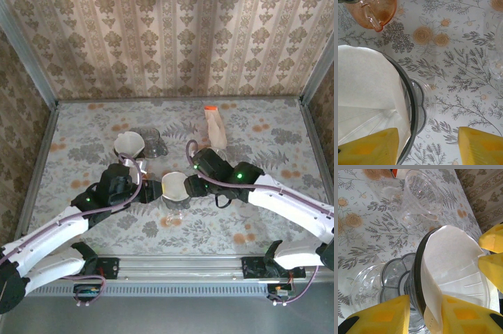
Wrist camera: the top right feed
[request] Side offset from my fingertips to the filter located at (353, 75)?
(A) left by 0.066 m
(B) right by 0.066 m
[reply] A
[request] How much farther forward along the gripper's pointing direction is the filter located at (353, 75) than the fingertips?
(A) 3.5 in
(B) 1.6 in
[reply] B
